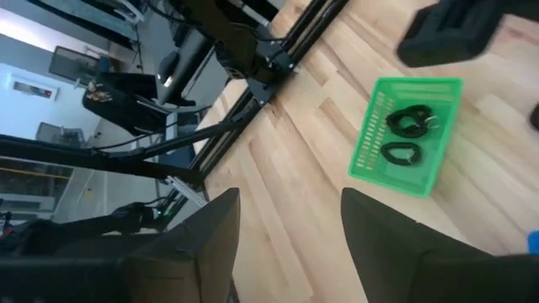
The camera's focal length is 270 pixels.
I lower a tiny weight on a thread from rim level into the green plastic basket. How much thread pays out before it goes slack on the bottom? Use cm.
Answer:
5
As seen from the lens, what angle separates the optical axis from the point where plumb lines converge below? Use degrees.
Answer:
46
